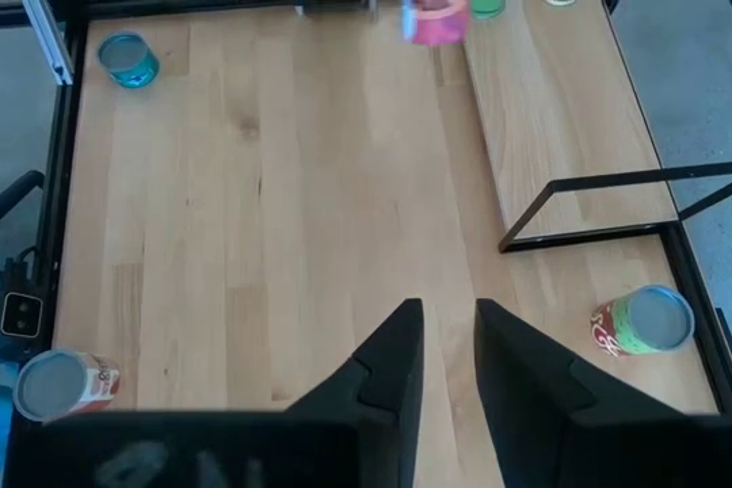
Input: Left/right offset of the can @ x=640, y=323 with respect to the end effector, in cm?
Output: 22.1 right
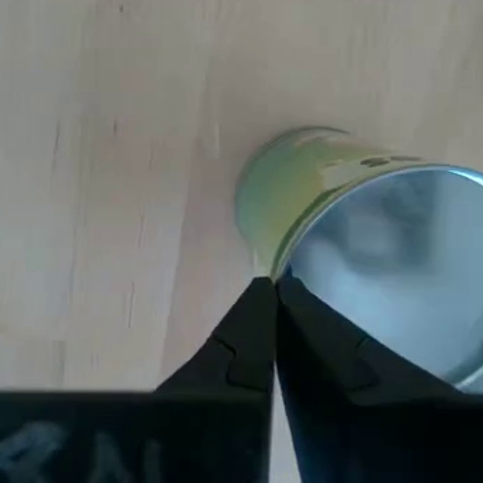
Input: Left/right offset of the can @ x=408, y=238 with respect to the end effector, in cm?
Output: 4.6 right
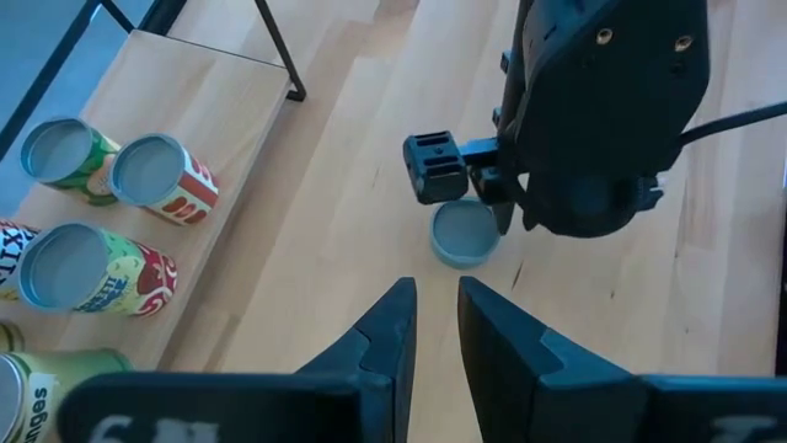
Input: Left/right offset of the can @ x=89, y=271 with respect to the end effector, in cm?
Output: 22.8 left
